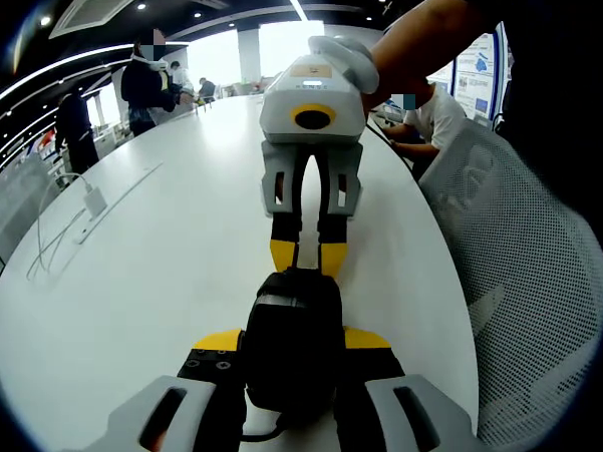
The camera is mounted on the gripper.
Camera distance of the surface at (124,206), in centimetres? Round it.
Approx. 30 cm.
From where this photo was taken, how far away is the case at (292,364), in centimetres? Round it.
Approx. 8 cm.
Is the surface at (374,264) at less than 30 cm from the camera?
Yes.
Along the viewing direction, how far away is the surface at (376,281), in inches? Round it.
Approx. 8 in.
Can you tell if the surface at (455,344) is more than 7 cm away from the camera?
Yes.
